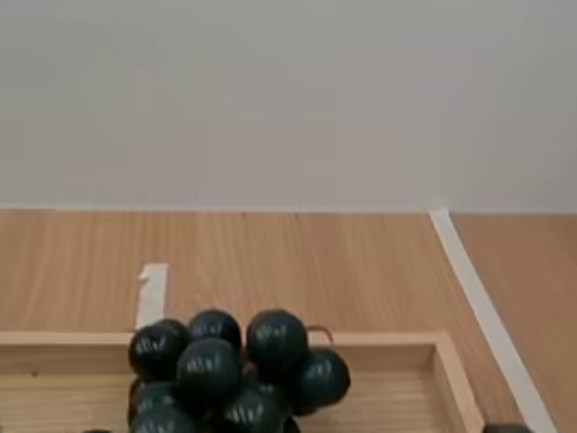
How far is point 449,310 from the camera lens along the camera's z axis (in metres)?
0.420

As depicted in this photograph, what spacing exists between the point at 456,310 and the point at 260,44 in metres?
0.174

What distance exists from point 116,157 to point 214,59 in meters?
0.080

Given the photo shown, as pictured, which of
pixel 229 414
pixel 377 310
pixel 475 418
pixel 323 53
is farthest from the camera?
pixel 323 53

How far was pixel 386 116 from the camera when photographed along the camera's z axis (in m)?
0.478

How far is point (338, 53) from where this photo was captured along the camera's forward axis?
458mm

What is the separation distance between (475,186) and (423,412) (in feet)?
0.657

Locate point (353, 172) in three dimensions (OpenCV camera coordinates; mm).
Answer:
(39, -25, 494)

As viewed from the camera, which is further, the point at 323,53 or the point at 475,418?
the point at 323,53

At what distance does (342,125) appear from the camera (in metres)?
0.479

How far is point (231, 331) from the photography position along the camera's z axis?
31.3 centimetres

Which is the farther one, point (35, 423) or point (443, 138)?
point (443, 138)

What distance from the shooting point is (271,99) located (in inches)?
18.44

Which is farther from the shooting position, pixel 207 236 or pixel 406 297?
pixel 207 236

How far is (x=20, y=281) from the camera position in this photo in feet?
1.401

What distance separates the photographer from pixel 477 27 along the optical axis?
0.456 meters

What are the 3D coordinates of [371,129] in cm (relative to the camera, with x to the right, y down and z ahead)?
(4.8, -5.0, 48.2)

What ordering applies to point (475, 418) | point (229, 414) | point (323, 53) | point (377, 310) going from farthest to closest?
point (323, 53)
point (377, 310)
point (475, 418)
point (229, 414)

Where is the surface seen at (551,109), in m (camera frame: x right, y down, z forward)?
(0.153, -0.062, 0.483)

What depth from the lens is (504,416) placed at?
1.148ft

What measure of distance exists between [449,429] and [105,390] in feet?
0.454

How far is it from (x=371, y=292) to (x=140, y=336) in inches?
6.02

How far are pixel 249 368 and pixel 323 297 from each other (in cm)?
13.8
